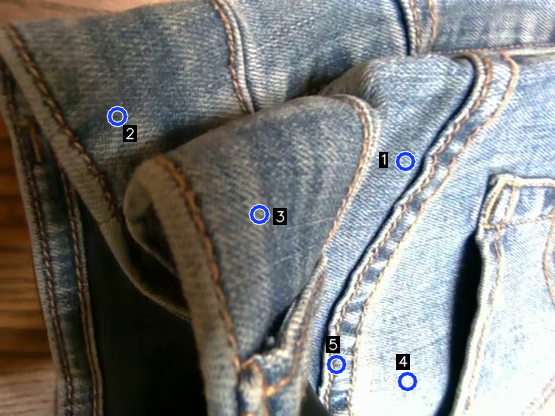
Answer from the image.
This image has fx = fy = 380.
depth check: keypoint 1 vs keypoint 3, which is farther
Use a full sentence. Depth comparison of keypoint 1 and keypoint 3: the farther is keypoint 1.
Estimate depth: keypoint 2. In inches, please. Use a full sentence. Keypoint 2 is at a depth of 2.8 inches.
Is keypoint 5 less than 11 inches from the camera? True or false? True.
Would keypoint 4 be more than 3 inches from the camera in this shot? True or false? True.
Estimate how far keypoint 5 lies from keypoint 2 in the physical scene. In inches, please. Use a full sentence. Between keypoint 2 and keypoint 5, the distance is 3.6 inches.
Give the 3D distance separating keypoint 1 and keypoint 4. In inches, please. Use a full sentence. The direct distance between keypoint 1 and keypoint 4 works out to 2.9 inches.
